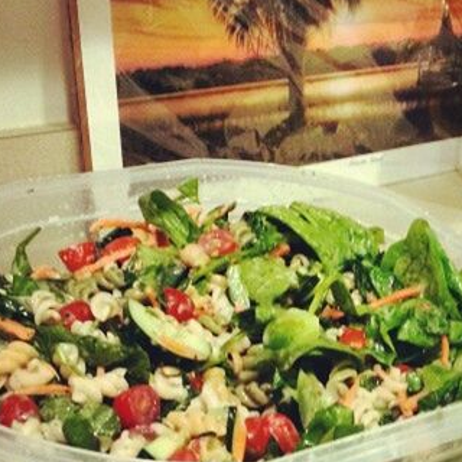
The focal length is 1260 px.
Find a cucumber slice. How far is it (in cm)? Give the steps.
Location: (169, 332)
Opposite edges: (127, 305), (208, 357)
Size in pixels = √((208 − 127)² + (357 − 305)²) = 96 px
Actual size ≈ 4.3 cm
Depth = focal length × actual size ÷ size in pixels = 1260 × 4.3 ÷ 96 = 56.4 cm
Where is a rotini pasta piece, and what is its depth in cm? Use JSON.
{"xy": [7, 363], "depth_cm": 54.1}
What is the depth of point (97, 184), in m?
0.684
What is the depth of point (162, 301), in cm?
59.2
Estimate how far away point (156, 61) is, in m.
0.742
